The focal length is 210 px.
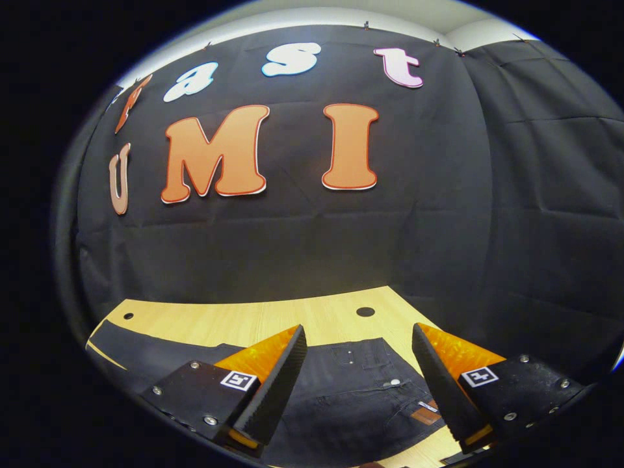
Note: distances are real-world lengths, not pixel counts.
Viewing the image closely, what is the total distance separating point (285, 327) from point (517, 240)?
756 mm

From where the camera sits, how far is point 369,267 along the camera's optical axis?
65.0cm

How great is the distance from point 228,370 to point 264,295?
58.4 centimetres

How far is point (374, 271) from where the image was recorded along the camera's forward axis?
658 millimetres

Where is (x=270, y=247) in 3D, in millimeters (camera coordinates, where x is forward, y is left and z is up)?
(582, 118, -44)

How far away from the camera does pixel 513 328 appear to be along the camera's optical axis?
16.34 inches

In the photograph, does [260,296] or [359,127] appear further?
[260,296]

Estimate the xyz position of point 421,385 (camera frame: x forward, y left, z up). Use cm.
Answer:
(22.6, -16.6, -29.4)

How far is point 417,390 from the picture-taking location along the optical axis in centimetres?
21.0

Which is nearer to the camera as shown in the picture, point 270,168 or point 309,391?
point 309,391

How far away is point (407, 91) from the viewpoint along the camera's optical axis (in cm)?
47.2

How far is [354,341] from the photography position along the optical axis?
1.305ft

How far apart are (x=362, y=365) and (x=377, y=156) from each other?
586 mm

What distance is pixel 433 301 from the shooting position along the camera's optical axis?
696 millimetres

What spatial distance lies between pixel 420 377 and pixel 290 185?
57.1cm

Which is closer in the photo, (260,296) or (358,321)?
(358,321)

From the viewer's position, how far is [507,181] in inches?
16.14

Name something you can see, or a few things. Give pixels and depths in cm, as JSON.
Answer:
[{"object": "jeans", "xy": [352, 383], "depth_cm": 25.7}, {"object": "cloth wall", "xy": [520, 194], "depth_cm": 37.1}, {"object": "wooden counter", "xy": [248, 319], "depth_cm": 52.7}]
